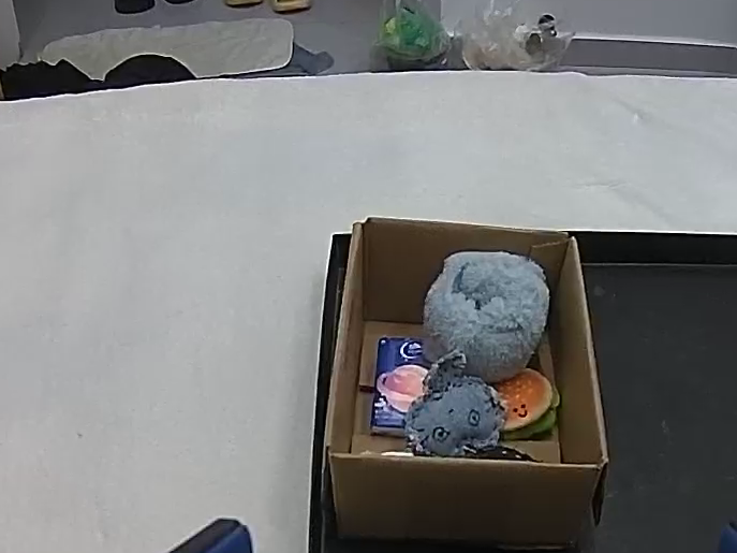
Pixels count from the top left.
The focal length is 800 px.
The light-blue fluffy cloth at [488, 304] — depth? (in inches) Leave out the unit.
20.0
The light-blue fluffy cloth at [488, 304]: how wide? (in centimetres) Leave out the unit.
7.9
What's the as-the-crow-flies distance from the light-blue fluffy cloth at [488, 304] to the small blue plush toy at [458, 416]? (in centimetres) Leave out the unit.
7.3
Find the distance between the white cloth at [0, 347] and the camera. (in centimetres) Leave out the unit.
57.0
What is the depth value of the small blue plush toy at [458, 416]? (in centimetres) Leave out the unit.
49.9
